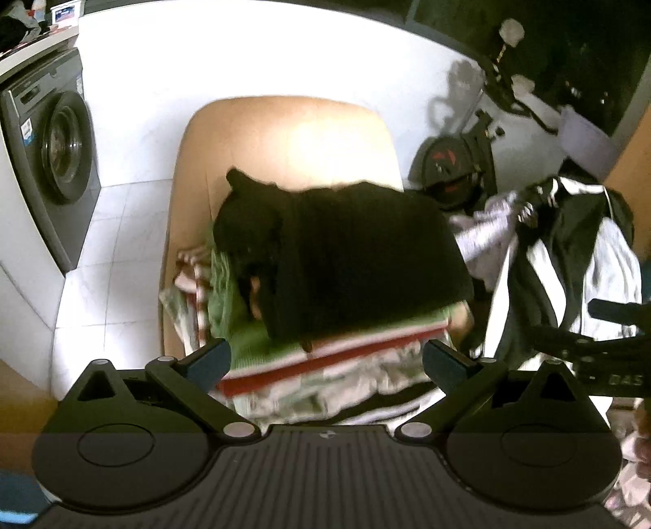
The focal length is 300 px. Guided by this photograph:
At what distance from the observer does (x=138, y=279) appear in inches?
39.25

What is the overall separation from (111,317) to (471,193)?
1.673m

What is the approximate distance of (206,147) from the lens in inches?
16.13

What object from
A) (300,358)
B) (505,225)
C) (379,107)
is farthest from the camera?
(379,107)

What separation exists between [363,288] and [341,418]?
0.174 m

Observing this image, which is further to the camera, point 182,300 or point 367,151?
point 367,151

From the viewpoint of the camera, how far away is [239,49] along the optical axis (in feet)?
3.359

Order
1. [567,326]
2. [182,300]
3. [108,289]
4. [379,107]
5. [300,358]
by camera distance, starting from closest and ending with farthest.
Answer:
[300,358]
[182,300]
[567,326]
[108,289]
[379,107]

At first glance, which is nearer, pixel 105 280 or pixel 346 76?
pixel 105 280

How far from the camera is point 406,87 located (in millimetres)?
1355

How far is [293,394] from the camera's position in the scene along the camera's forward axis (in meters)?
0.326

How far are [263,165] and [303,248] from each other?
0.719ft

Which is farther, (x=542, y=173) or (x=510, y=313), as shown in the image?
(x=542, y=173)

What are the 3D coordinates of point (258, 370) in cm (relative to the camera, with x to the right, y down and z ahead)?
(-6.9, 10.3, 28.9)

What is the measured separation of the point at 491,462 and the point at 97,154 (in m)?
1.717

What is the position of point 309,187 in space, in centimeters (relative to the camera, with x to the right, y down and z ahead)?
(-2.7, -13.0, 47.5)

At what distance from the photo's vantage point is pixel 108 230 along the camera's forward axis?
109.0cm

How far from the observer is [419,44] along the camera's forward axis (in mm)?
1170

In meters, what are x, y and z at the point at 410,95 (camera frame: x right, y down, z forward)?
(0.449, -0.924, 1.398)

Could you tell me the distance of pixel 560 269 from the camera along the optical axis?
1.406ft

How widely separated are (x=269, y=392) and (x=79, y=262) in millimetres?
1165

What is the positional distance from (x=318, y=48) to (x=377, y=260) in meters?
1.263

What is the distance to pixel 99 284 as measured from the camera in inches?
36.46
